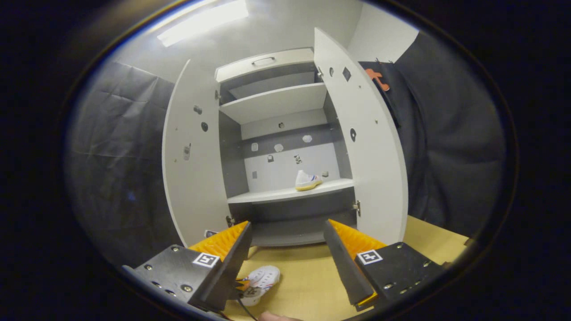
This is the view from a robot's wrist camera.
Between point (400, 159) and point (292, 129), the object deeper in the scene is point (292, 129).
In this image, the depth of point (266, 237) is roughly 49.6 cm.
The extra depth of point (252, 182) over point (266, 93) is 25.7 cm.
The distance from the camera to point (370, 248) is 7.5 cm.
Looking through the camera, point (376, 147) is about 25.0 cm away.
